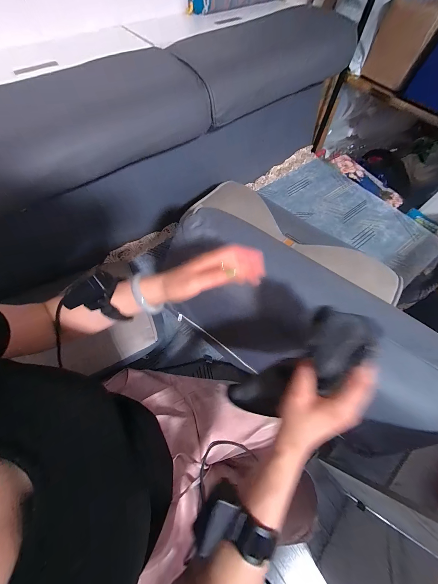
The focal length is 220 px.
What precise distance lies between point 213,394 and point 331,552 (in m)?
0.747

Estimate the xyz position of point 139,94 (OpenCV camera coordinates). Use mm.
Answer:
(-185, -459, 505)

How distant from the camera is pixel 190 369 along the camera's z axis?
612 millimetres

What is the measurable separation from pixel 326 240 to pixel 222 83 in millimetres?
519

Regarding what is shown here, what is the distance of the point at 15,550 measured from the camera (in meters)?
0.143

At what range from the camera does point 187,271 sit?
29.9 centimetres

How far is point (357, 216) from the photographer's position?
0.837 meters

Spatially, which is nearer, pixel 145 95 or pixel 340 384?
pixel 340 384

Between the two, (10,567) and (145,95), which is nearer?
(10,567)

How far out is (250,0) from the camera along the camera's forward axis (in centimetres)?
74.7

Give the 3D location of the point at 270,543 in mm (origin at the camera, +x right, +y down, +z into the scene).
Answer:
(59, 287, 248)

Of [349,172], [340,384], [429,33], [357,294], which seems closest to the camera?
[340,384]

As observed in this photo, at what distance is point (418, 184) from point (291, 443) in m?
1.405

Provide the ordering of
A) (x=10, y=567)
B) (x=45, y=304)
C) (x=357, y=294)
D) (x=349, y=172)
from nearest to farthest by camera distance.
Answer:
(x=10, y=567), (x=45, y=304), (x=357, y=294), (x=349, y=172)

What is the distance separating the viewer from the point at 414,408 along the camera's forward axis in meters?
0.344

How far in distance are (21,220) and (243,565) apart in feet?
2.572

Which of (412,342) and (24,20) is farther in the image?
(24,20)

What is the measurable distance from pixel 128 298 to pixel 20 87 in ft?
1.788

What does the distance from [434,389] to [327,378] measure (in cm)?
24.0

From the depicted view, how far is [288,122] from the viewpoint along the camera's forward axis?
2.852 ft

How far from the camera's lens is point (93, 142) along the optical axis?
48.3 centimetres

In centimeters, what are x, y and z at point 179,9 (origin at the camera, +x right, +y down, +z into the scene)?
(-12.6, -90.9, 69.9)

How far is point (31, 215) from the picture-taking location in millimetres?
559
